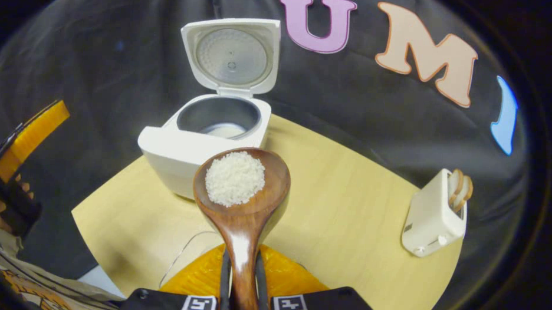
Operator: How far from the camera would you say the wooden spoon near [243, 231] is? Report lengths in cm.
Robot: The camera is 11.0 centimetres from the wooden spoon near [243, 231].
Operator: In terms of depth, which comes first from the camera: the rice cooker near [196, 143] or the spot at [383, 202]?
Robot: That's the rice cooker near [196, 143].
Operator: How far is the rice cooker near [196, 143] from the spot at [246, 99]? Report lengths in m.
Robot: Roughly 0.264 metres in a straight line.
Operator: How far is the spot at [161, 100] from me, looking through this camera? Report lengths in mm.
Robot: Maybe 678 millimetres.
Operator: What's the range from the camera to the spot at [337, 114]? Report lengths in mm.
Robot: Looks like 721 millimetres.
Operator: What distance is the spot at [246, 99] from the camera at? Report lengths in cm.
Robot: 50.0 centimetres from the camera.
